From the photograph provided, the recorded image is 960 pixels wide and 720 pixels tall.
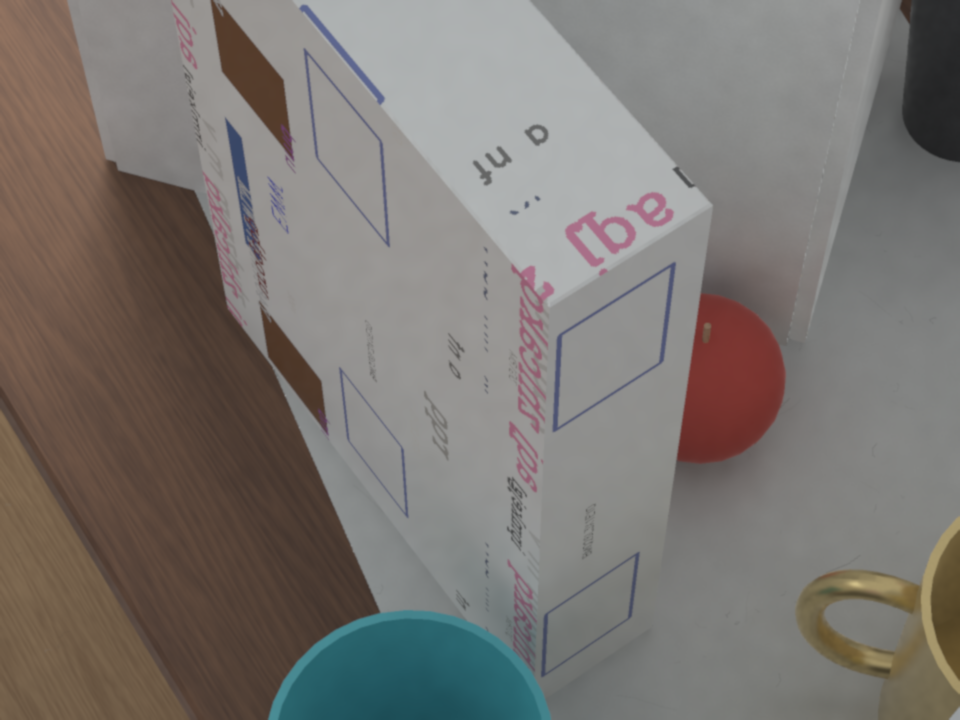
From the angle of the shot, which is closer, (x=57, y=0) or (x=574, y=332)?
(x=574, y=332)

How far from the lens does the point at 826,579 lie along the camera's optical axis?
2.713ft

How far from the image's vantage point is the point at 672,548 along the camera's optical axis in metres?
0.920

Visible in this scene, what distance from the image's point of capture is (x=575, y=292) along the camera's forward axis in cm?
64.3

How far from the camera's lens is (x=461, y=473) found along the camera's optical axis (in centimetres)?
80.2

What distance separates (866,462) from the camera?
93.6 centimetres

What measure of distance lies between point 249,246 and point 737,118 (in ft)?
0.581

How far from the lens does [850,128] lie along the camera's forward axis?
833 millimetres

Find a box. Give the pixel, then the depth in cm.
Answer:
[463, 290], 69.6 cm

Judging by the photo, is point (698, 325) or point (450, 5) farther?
point (698, 325)

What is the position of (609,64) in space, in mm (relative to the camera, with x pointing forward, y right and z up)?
(837, 43, 98)

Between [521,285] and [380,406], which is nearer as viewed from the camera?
[521,285]

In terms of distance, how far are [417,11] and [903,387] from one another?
337 mm

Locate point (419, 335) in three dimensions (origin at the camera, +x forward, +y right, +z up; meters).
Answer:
(0.758, -0.018, 0.007)

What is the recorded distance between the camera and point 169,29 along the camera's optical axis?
0.900 metres

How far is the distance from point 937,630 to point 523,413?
25.6cm

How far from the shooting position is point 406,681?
846 mm

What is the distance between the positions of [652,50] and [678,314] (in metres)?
0.154
